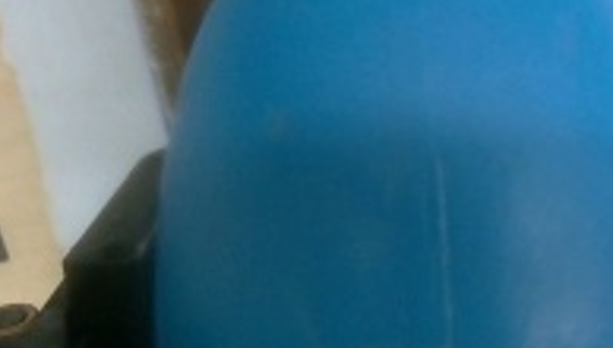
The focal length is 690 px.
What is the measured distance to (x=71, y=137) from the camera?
32.2cm

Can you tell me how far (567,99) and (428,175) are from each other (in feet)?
0.055

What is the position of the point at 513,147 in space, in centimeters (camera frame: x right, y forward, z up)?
(2.0, 6.6, 0.3)

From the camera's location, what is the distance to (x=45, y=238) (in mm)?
353

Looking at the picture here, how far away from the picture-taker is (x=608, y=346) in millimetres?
62

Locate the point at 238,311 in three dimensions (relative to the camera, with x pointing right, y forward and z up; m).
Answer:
(-0.007, 0.067, -0.013)

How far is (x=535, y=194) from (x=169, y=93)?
0.261 feet

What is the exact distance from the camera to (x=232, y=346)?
0.219ft

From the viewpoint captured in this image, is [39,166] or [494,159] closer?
[494,159]

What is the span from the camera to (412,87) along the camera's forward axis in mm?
69

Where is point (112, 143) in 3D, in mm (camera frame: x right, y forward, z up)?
(-89, 320, 14)

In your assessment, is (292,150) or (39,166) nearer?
(292,150)

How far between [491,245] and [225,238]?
2.6 cm

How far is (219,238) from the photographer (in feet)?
0.231

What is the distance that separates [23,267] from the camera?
1.183 ft

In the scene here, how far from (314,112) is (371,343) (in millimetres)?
24

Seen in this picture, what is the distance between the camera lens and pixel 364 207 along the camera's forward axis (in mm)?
66

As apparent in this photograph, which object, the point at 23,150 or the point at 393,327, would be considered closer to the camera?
the point at 393,327

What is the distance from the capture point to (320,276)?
0.215 feet

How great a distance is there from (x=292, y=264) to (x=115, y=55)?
10.26 inches
